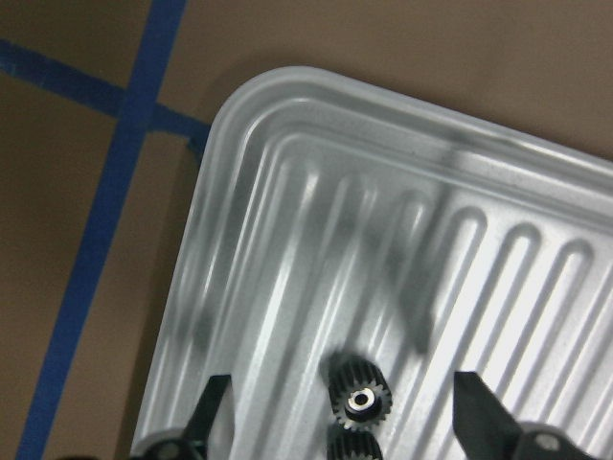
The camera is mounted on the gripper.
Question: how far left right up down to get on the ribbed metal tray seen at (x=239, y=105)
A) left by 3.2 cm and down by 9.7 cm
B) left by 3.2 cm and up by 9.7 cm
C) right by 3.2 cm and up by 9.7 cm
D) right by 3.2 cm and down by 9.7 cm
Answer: B

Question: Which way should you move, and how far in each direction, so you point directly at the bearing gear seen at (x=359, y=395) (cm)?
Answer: Right by 0.7 cm and down by 0.2 cm.

